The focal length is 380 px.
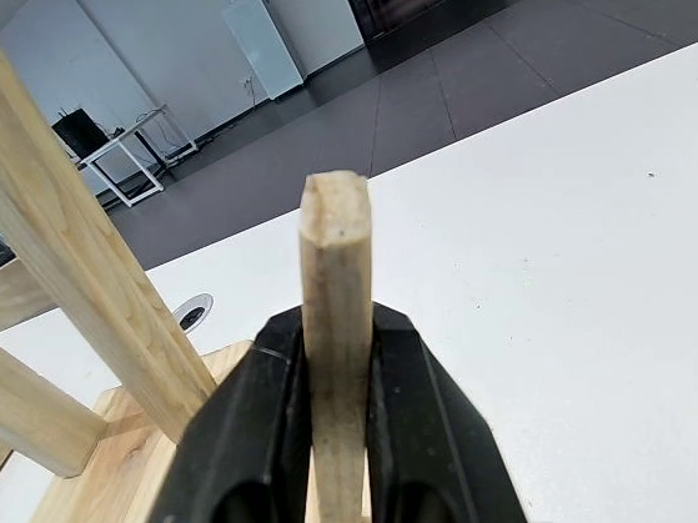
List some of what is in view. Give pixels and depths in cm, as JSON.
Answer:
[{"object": "short wooden crossbar", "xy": [337, 328], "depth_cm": 6.9}]

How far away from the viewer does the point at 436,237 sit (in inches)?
10.86

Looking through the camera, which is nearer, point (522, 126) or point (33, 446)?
point (33, 446)

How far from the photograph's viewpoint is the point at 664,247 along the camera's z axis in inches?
7.41

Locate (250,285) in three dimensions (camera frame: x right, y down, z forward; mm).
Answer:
(-92, 22, 351)

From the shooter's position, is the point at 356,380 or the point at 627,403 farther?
the point at 627,403

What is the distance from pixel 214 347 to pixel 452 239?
0.204 metres

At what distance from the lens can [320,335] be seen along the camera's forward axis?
6.9 centimetres

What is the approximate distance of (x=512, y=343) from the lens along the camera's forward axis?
186mm

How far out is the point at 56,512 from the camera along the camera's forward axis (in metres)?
0.208

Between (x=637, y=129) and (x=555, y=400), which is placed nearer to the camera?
(x=555, y=400)

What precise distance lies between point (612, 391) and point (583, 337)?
28 millimetres

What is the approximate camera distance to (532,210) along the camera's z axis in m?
0.251

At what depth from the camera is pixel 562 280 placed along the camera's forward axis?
0.659 ft

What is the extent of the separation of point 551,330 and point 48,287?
0.709 ft

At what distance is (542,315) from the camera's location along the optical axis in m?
0.191

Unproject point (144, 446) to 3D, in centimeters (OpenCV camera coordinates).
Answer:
(-12.1, 11.0, 21.6)

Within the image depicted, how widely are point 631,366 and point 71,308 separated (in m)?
0.225
